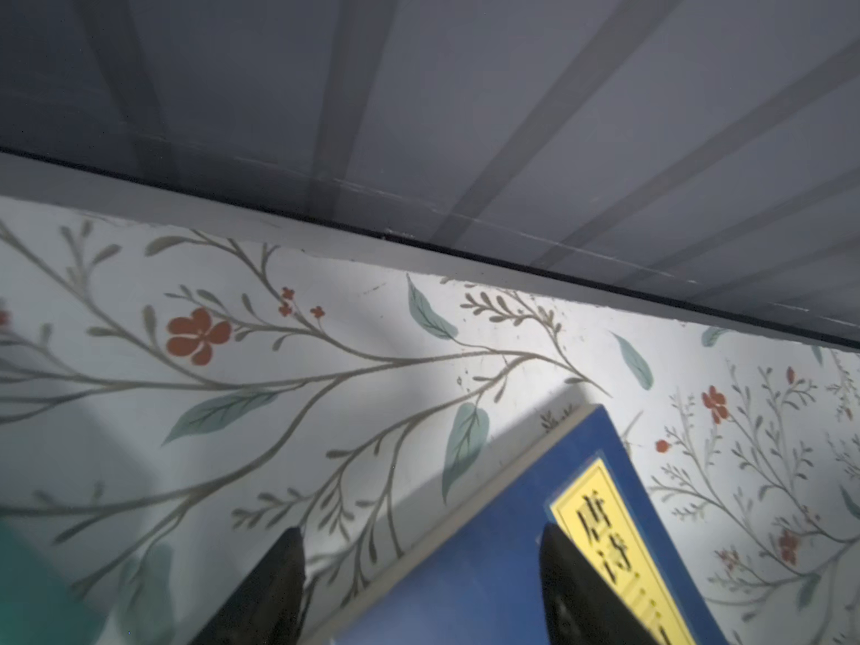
Would the yellow label at x=591, y=514 survive a crop that discards the left half of the image?
Yes
With image rows numbered from the top starting at zero, is the row number of the blue book at x=462, y=611 smaller than that of the yellow label at x=591, y=514?
No
